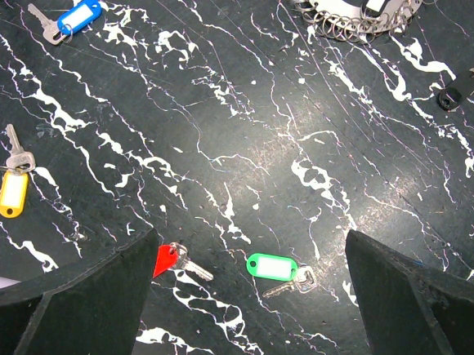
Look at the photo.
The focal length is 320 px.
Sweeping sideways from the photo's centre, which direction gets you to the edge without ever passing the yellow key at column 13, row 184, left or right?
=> right
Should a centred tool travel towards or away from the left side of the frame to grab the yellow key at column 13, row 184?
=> towards
